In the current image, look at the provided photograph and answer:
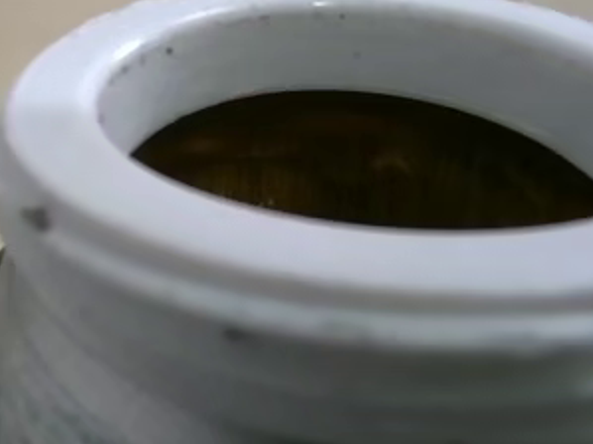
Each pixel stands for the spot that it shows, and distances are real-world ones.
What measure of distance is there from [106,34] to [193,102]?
10 millimetres

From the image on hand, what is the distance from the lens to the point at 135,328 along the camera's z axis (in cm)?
6.1

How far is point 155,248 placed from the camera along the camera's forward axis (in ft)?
0.198

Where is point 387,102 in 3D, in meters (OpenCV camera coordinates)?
(0.008, -0.011, 0.076)

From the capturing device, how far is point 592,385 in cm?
6.0

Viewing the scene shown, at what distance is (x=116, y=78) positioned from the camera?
0.063 m

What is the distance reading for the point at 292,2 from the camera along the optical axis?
70mm

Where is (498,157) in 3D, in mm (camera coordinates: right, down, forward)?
(19, -6, 76)

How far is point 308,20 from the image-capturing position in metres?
0.070

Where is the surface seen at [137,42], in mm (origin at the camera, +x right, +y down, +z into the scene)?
(-13, -15, 65)

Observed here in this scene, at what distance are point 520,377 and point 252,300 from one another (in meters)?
0.020

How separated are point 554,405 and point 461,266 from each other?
1.2cm

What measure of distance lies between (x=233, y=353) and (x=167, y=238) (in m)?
0.010

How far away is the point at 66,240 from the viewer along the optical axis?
0.204ft

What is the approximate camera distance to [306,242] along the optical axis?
61 millimetres

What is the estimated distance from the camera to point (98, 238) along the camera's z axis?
62 millimetres

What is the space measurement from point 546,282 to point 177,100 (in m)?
0.034
